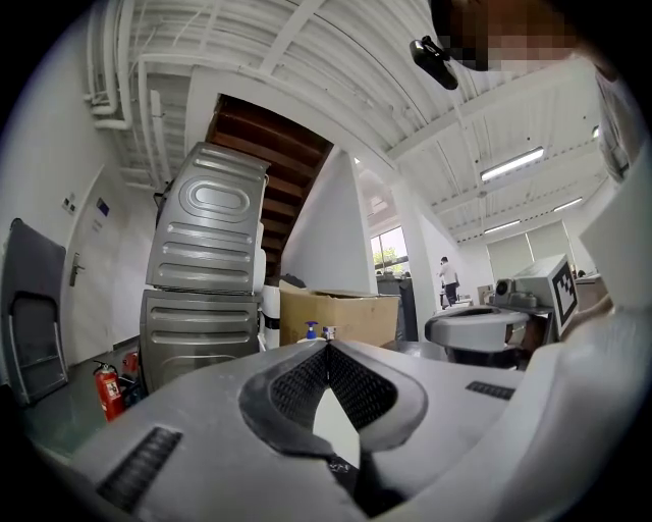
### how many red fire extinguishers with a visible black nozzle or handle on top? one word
One

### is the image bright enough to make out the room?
Yes, the room is well lit, though the corners are black from the fisheye lens.

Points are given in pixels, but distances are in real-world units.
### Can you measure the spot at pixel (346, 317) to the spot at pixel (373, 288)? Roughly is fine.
0.6 meters.

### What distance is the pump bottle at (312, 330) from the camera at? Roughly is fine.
0.5 meters.

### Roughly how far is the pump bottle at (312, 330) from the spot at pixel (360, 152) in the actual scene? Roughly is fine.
1.9 meters.

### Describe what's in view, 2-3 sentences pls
A wide fisheye view of a white-walled indoor space with exposed ceiling beams and pipes, with a gripper in the foreground. Behind it are a grey ribbed metallic-looking panel stack, an open cardboard box, the underside of a brown staircase and a door on the left. A person stands in the background near a window, and part of someone closer shows at the top right with the face pixelated.

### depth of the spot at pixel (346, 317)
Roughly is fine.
0.6 meters.

